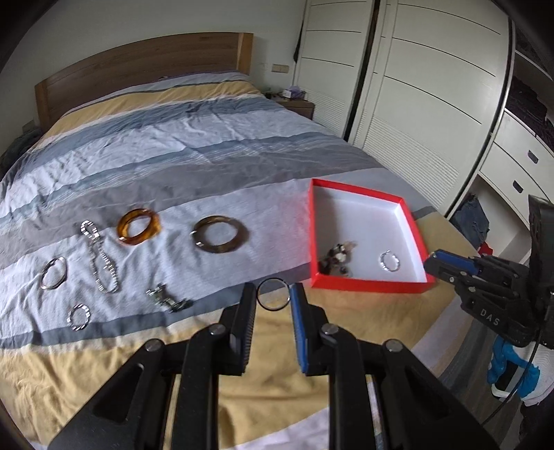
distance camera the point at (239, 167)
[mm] Its depth is about 454 millimetres.
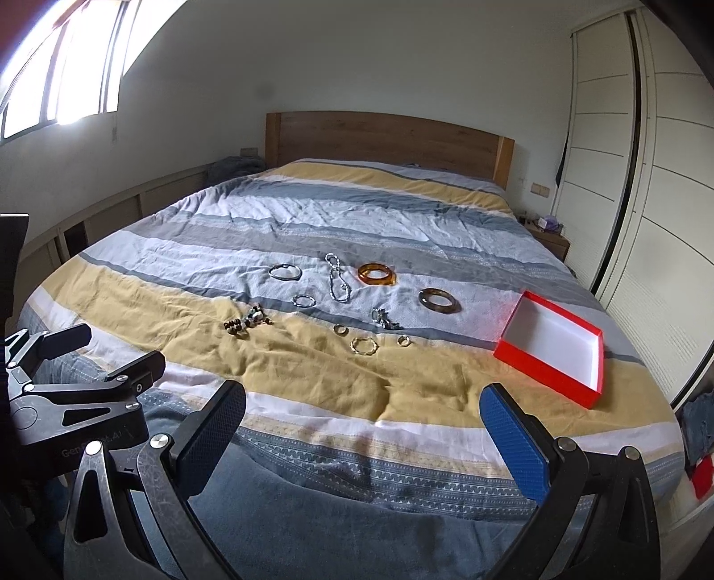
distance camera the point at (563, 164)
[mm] Its depth is about 1523 millimetres.
